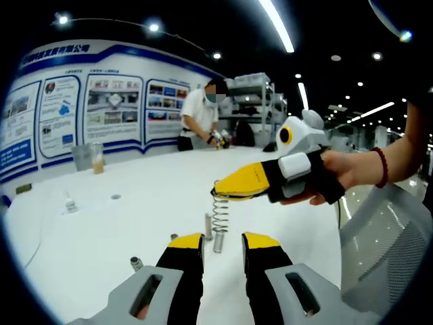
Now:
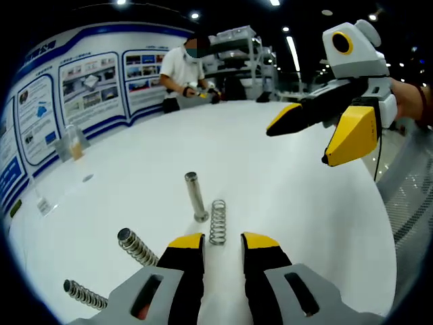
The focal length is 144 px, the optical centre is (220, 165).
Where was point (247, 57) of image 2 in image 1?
[260, 103]
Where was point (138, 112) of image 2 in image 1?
[153, 141]
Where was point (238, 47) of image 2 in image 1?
[253, 93]
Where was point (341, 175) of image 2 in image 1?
[309, 222]
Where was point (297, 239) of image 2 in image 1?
hidden
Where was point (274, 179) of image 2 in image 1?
[257, 222]
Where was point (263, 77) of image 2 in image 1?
[273, 124]
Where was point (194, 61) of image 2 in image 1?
[211, 105]
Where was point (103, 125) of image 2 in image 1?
[119, 145]
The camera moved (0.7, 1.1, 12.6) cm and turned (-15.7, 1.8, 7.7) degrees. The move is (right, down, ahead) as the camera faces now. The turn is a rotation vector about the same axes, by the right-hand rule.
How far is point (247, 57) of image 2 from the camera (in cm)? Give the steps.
In image 1: (260, 103)
Lens distortion: too large to triangulate
Estimated depth ≈ 283.9 cm
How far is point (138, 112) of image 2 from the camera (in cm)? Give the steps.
In image 1: (153, 141)
Lens distortion: too large to triangulate
Estimated depth ≈ 188.2 cm
